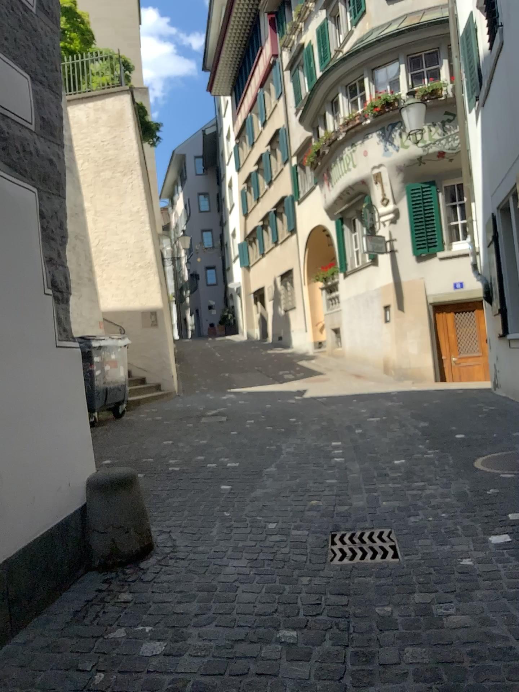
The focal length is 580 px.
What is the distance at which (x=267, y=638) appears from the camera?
2.33 meters

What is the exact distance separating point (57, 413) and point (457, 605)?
212 cm

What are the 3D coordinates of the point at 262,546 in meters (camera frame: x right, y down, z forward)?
(0.01, 1.14, 3.29)

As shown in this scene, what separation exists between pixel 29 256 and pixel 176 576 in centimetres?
176

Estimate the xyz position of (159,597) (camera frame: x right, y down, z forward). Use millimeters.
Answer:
(-473, 1186, 2729)

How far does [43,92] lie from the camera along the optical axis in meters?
3.19

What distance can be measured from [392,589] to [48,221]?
2535 millimetres

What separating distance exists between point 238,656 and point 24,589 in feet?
3.42

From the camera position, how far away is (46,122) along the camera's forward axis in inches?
125

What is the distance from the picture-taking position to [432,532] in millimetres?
3326

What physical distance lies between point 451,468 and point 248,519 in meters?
1.80

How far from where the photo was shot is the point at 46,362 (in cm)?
298

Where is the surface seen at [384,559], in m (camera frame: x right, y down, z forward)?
(0.64, 1.11, 3.01)

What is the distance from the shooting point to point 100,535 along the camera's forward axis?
3.12 metres

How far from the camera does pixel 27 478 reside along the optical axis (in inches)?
107

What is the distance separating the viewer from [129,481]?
329cm

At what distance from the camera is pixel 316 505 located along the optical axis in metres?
3.95
